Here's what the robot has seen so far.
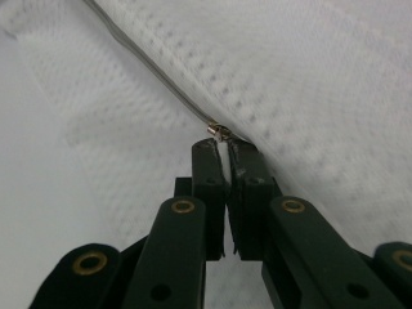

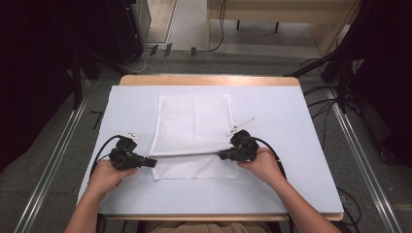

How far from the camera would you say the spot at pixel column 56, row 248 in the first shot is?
150 millimetres

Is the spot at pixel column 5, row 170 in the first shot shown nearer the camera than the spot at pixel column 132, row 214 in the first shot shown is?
no

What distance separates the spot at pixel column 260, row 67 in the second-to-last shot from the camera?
135 millimetres

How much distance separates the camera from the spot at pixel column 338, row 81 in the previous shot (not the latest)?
140 millimetres

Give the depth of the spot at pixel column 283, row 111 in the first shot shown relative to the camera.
109 millimetres

